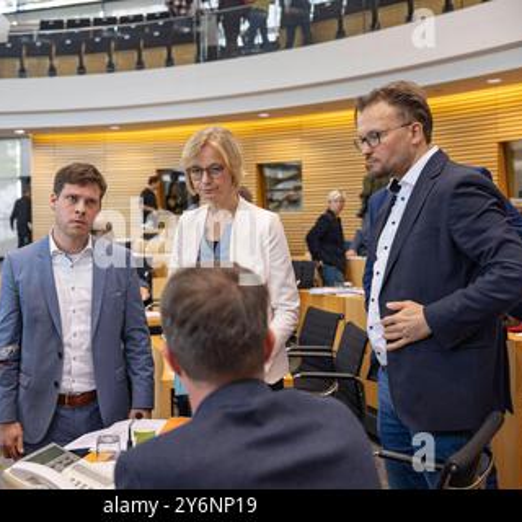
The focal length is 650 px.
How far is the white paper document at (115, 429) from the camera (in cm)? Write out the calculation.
Endpoints: (72, 450), (158, 418)
Physical size ≈ 33.0 cm
Size in the image = √((158 − 72)² + (450 − 418)²) = 92 px
Depth = focal length × physical size / size in the image = 650 × 33.0 / 92 = 233.2 cm
